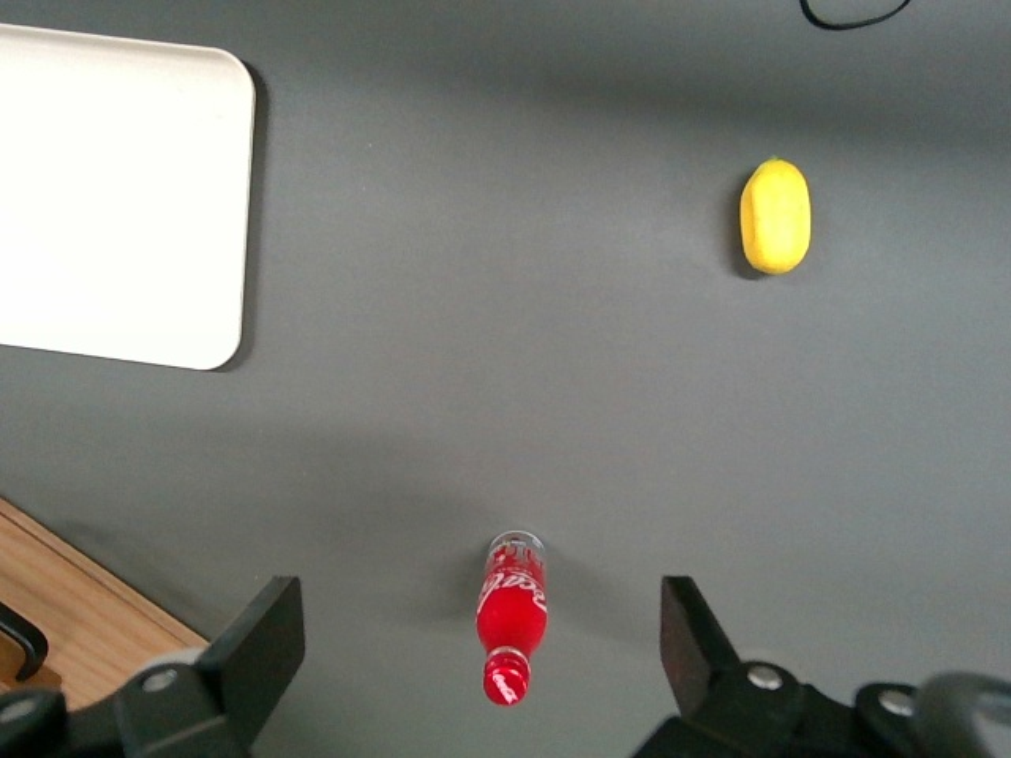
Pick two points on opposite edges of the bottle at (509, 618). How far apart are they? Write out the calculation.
Physical span ≈ 5.0 cm
Edge pixels: (476, 618), (547, 618)
Apparent span = 547 - 476 = 71 px
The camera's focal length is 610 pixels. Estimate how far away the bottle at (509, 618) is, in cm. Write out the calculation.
Depth = focal length · physical span / apparent span = 610 · 5.0 / 71 = 43.0 cm
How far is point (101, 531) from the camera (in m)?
0.553
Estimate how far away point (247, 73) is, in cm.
49.4
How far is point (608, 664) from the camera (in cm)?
55.7
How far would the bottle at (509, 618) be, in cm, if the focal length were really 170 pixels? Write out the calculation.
Depth = focal length · physical span / apparent span = 170 · 5.0 / 71 = 12.0 cm
